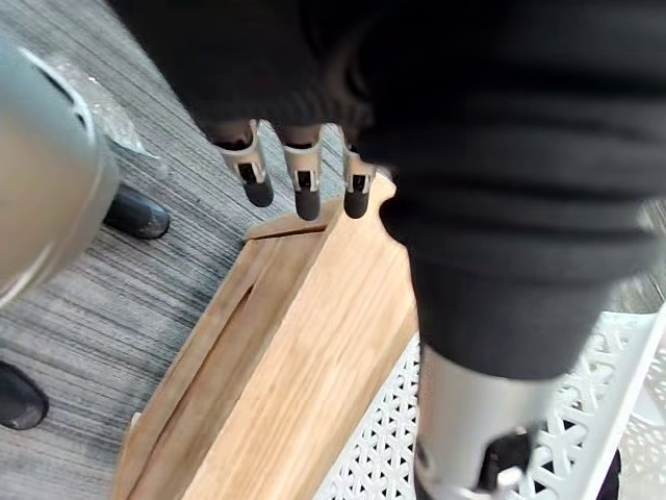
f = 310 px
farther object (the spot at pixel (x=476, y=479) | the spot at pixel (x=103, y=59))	The spot at pixel (x=103, y=59)
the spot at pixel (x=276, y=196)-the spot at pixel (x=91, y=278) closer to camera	The spot at pixel (x=91, y=278)
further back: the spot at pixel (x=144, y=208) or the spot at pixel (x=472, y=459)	The spot at pixel (x=144, y=208)
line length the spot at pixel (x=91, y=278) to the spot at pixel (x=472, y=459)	0.596 m
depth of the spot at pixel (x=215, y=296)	0.504 m
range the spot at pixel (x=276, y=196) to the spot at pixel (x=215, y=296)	0.229 m
